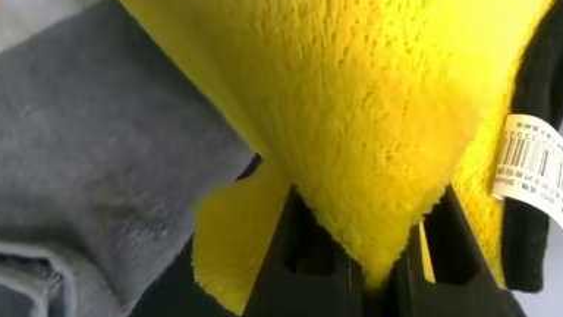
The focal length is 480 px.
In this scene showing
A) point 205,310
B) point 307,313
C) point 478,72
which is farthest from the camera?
point 205,310

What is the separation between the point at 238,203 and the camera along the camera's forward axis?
0.408 feet

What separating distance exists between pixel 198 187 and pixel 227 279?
0.254 ft

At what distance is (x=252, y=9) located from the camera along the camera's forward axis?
0.307ft

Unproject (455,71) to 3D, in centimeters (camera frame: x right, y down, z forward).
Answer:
(3.6, -1.8, 9.7)

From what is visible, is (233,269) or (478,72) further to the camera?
(233,269)

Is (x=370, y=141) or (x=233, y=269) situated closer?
(x=370, y=141)

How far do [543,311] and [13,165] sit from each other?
2.333 ft

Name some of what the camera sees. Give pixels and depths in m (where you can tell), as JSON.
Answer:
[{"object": "yellow towel", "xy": [362, 53], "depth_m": 0.090}, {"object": "grey towel", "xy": [25, 200]}]

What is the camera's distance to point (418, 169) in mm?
92

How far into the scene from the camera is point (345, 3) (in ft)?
0.295

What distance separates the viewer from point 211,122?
0.194 m

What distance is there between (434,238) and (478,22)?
4.8 cm

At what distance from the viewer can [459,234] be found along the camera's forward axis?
0.309ft

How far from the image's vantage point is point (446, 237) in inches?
3.80

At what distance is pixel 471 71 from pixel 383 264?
0.045 m

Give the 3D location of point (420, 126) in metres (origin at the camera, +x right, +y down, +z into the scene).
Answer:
(0.028, -0.006, 0.093)

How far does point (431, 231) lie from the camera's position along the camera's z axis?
0.101 meters
